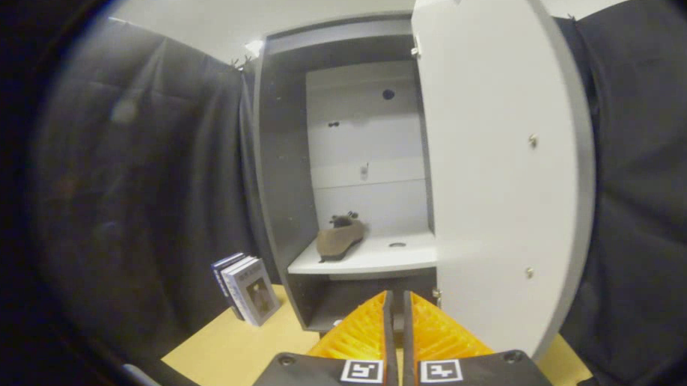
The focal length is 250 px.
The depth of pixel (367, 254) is 55.1 cm.
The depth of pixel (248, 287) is 71.3 cm.
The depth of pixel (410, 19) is 43.4 cm.
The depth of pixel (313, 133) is 75.0 cm.
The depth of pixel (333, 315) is 58.3 cm.
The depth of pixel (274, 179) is 53.8 cm.
